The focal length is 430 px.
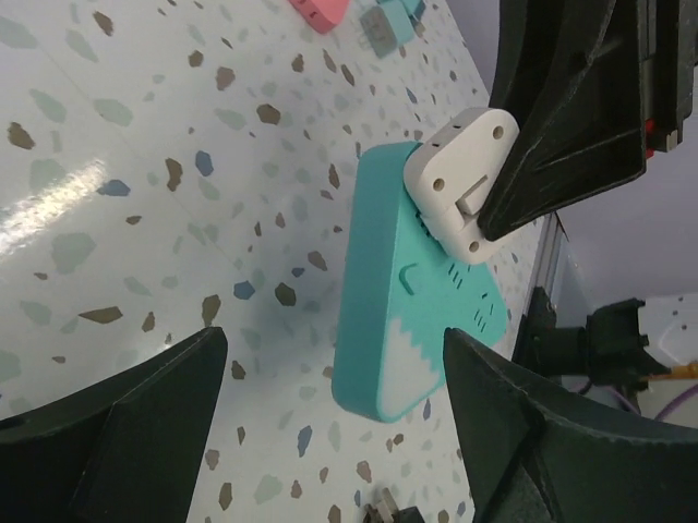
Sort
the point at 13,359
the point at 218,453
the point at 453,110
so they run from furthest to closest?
1. the point at 453,110
2. the point at 218,453
3. the point at 13,359

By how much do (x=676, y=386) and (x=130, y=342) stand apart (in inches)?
32.15

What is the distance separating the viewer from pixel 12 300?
0.179 metres

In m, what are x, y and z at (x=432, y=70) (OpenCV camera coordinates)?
(0.091, -0.232, 0.503)

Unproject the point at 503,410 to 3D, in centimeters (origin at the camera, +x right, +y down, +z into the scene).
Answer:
(3.2, 3.1, 9.1)

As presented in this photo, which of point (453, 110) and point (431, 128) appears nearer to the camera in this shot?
point (431, 128)

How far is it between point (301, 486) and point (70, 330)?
168 millimetres

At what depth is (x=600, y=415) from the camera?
0.244ft

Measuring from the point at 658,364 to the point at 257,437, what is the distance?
42.2 cm

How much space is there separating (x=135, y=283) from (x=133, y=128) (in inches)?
3.36

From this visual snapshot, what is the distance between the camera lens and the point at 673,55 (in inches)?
6.88

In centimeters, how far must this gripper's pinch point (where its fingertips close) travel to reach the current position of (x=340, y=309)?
5.7

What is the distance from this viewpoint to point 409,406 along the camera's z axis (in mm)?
207

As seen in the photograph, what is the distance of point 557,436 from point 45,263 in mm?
214

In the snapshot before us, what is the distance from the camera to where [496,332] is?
0.268m

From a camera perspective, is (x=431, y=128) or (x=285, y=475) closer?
(x=285, y=475)

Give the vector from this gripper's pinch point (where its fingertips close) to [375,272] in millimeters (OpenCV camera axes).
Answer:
(17, -21, 47)

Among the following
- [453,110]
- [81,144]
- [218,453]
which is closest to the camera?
[81,144]

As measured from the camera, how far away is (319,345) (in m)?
0.303

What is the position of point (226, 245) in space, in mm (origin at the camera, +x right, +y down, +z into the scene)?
(-80, -12, 261)

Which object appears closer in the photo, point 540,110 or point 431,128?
point 540,110

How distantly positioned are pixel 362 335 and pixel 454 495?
11.33 inches

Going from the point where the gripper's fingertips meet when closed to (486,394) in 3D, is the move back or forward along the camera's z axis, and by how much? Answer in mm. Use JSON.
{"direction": "back", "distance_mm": 47}

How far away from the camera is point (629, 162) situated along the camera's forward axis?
0.197 metres

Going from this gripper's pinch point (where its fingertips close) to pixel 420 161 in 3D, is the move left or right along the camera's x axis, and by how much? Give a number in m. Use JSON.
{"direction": "right", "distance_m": 0.036}

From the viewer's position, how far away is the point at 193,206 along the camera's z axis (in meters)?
0.249

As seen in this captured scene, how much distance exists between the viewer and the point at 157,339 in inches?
8.70
